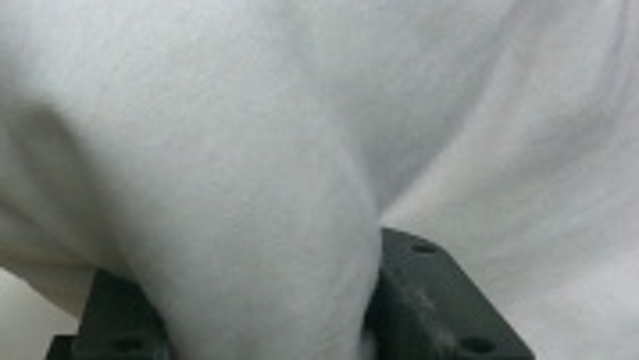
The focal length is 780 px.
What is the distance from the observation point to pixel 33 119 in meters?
0.08

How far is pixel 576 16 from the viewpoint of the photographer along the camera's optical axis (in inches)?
4.30

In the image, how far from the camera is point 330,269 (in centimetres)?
8.4

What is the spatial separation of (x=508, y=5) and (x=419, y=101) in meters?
0.02

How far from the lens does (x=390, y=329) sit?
86 mm

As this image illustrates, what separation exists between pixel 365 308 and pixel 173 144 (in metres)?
0.03

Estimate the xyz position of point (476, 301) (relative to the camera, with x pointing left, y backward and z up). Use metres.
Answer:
(-0.016, -0.083, -0.013)

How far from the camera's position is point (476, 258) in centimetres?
10.3

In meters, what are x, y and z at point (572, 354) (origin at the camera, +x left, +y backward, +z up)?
(-0.032, -0.104, -0.023)

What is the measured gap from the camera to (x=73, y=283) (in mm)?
102

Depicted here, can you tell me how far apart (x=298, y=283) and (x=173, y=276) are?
13 mm

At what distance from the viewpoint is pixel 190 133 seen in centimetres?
7.8

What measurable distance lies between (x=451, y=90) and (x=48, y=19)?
4.8cm

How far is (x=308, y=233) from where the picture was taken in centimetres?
8.2

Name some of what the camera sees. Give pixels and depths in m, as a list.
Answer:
- cloth [280, 197]: 0.081 m

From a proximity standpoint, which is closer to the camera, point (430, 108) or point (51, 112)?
point (51, 112)

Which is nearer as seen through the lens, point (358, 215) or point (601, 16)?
point (358, 215)
